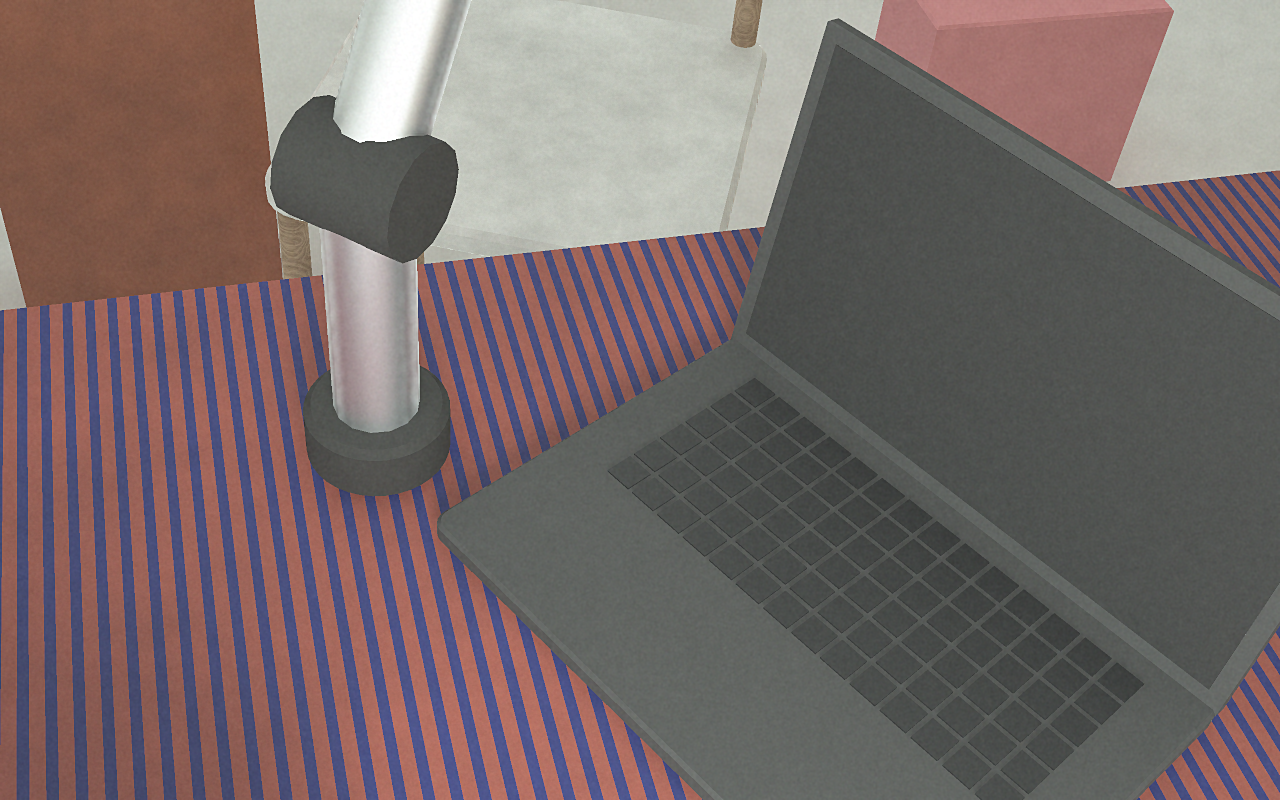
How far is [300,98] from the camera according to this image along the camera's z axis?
2344 mm

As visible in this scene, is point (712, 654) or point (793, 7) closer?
point (712, 654)

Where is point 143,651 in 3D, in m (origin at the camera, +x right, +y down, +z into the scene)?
(-0.232, 0.118, 0.734)

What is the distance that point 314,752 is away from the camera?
705 mm

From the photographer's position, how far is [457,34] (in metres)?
0.686

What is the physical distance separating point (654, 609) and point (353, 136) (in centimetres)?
26.5

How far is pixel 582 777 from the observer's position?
2.321 ft

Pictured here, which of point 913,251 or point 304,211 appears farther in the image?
point 913,251

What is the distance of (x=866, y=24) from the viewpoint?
103.22 inches

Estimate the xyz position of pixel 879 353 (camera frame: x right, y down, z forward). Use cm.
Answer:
(12.6, -2.4, 82.5)

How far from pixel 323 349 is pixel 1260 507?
496 mm

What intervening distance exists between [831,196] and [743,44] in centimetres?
93.4

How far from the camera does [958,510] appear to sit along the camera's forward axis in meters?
0.822

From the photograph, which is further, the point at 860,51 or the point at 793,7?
the point at 793,7

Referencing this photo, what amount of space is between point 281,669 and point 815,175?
36.4 centimetres

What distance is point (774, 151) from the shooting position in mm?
2352

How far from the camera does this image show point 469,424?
0.852 m
